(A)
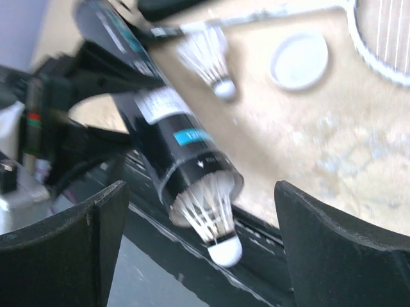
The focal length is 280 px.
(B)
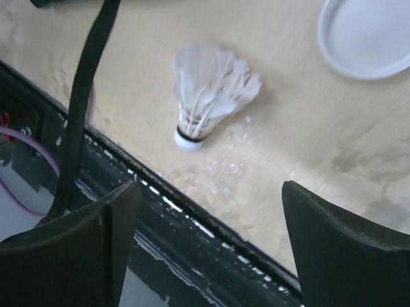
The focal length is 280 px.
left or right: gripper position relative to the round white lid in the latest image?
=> left
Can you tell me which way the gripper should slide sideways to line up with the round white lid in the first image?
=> right
